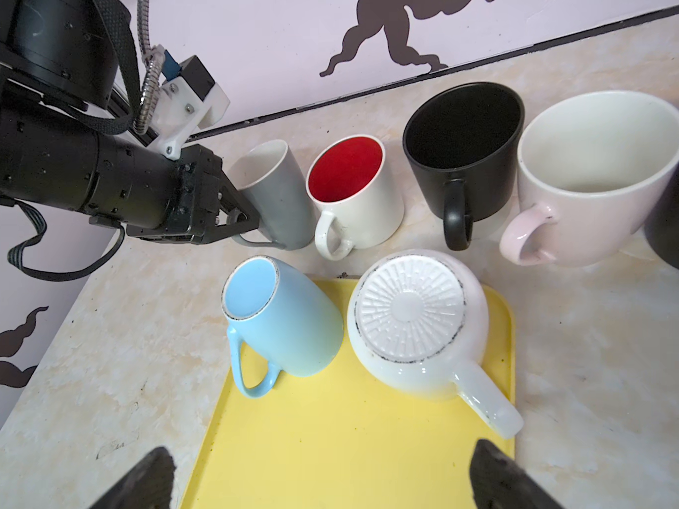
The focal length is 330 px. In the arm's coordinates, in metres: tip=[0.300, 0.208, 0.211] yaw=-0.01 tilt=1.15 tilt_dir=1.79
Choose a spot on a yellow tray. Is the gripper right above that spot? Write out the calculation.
Yellow tray: at (329, 490)
Spot straight below the gripper: (440, 501)
Error right in the image ≈ -0.087 m
Error up in the image ≈ 0.009 m
Image right, in the arm's axes = (cos(yaw), sin(yaw)) = (cos(-0.01), sin(-0.01)) = (1.000, -0.010)
Image up, in the arm's axes = (-sin(yaw), cos(yaw)) = (0.010, 1.000)
Move = error right × image right + error up × image up = -0.087 × (1.000, -0.010) + 0.009 × (0.010, 1.000) = (-0.087, 0.010) m
Goal = tip + move = (0.300, 0.208) + (-0.087, 0.010) = (0.213, 0.218) m
Distance to move = √((-0.087)² + 0.010²) = 0.088 m
Lined up (within 0.02 m)? 0.088 ≥ 0.02, so no
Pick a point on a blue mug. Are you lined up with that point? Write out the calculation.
Blue mug: at (279, 311)
Spot straight below the gripper: (440, 501)
Error right in the image ≈ -0.082 m
Error up in the image ≈ 0.115 m
Image right, in the arm's axes = (cos(yaw), sin(yaw)) = (cos(-0.01), sin(-0.01)) = (1.000, -0.010)
Image up, in the arm's axes = (-sin(yaw), cos(yaw)) = (0.010, 1.000)
Move = error right × image right + error up × image up = -0.082 × (1.000, -0.010) + 0.115 × (0.010, 1.000) = (-0.081, 0.116) m
Goal = tip + move = (0.300, 0.208) + (-0.081, 0.116) = (0.219, 0.324) m
Distance to move = √((-0.081)² + 0.116²) = 0.141 m
Lined up (within 0.02 m)? 0.141 ≥ 0.02, so no
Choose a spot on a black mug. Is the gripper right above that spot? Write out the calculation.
Black mug: at (460, 133)
Spot straight below the gripper: (440, 501)
Error right in the image ≈ 0.086 m
Error up in the image ≈ 0.256 m
Image right, in the arm's axes = (cos(yaw), sin(yaw)) = (cos(-0.01), sin(-0.01)) = (1.000, -0.010)
Image up, in the arm's axes = (-sin(yaw), cos(yaw)) = (0.010, 1.000)
Move = error right × image right + error up × image up = 0.086 × (1.000, -0.010) + 0.256 × (0.010, 1.000) = (0.089, 0.255) m
Goal = tip + move = (0.300, 0.208) + (0.089, 0.255) = (0.389, 0.463) m
Distance to move = √(0.089² + 0.255²) = 0.270 m
Lined up (within 0.02 m)? 0.270 ≥ 0.02, so no
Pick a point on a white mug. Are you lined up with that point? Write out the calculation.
White mug: at (355, 177)
Spot straight below the gripper: (440, 501)
Error right in the image ≈ -0.023 m
Error up in the image ≈ 0.282 m
Image right, in the arm's axes = (cos(yaw), sin(yaw)) = (cos(-0.01), sin(-0.01)) = (1.000, -0.010)
Image up, in the arm's axes = (-sin(yaw), cos(yaw)) = (0.010, 1.000)
Move = error right × image right + error up × image up = -0.023 × (1.000, -0.010) + 0.282 × (0.010, 1.000) = (-0.020, 0.282) m
Goal = tip + move = (0.300, 0.208) + (-0.020, 0.282) = (0.280, 0.490) m
Distance to move = √((-0.020)² + 0.282²) = 0.283 m
Lined up (within 0.02 m)? 0.283 ≥ 0.02, so no
